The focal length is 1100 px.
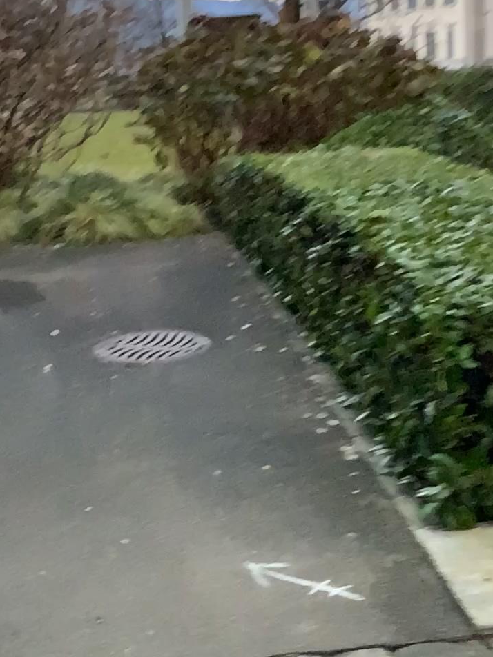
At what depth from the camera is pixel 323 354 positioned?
16.1 ft

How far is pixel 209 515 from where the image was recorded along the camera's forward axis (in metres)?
3.59

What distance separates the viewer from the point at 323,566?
3.22 m

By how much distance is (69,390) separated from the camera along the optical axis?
16.2 feet

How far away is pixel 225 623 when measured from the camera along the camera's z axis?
2938 millimetres

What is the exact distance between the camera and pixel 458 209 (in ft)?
15.2

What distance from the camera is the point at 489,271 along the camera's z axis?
380 centimetres

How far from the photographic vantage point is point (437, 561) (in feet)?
10.5

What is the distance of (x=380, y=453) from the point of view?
3.99 m
